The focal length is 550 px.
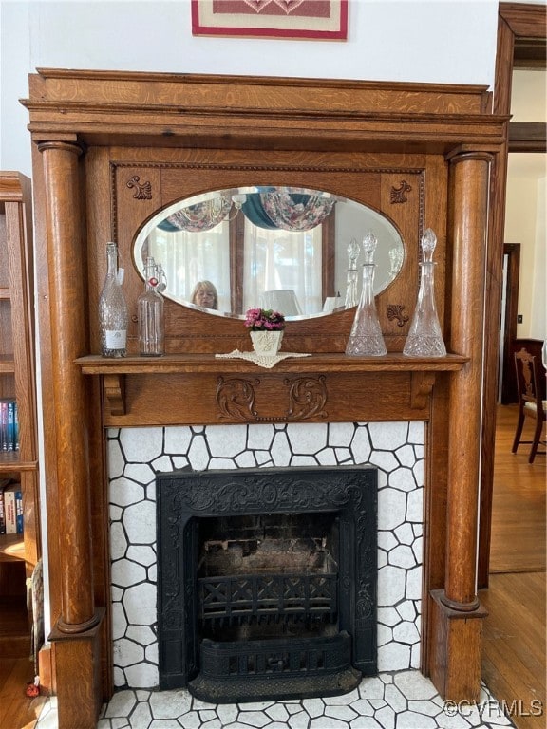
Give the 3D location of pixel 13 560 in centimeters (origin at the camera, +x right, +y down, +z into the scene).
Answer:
(-98, 74, 207)

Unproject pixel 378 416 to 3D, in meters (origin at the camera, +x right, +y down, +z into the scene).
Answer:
(0.36, 0.18, 1.91)

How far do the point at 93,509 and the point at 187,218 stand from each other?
3.32 feet

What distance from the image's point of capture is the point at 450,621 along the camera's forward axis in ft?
6.06

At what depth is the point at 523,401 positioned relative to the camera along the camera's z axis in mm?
4785

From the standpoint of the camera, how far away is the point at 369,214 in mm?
1850

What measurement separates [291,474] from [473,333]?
2.52 ft

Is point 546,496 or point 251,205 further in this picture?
point 546,496

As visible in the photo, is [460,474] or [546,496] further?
[546,496]

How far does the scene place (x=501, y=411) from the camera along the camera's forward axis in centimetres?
659

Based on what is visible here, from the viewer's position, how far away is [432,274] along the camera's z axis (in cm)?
181

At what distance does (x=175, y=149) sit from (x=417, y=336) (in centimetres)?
99

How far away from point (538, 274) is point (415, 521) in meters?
5.82

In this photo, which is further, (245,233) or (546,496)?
(546,496)

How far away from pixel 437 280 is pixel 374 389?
43cm

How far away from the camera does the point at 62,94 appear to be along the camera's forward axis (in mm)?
1656

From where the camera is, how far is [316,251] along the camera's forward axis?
6.06ft

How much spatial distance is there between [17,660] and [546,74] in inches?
146

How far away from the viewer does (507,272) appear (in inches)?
275

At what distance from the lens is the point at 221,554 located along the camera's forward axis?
204 cm

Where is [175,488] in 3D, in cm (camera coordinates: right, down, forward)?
(-33, 42, 185)
